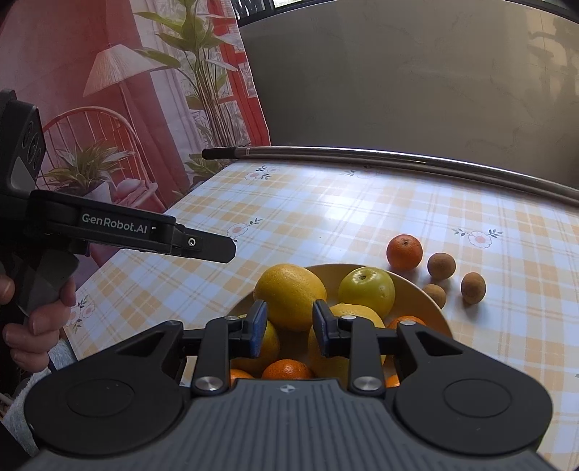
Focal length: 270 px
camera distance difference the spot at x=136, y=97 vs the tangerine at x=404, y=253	0.39 m.
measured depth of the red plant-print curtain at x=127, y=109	0.63 m.
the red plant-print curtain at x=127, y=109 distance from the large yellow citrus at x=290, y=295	0.77 m.
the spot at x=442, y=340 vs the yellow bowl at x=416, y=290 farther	The yellow bowl at x=416, y=290.
